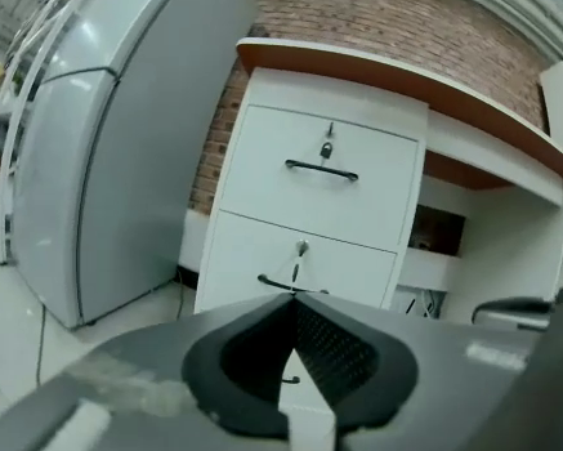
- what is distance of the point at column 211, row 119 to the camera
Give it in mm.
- 759 millimeters.
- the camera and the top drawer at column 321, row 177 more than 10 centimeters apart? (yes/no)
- Yes.
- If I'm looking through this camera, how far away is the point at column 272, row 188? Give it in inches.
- 11.7 inches.
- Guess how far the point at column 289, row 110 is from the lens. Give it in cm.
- 28.0 centimeters.
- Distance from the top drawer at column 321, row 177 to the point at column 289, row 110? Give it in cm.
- 12.4 centimeters.
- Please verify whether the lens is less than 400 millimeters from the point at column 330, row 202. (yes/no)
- Yes.
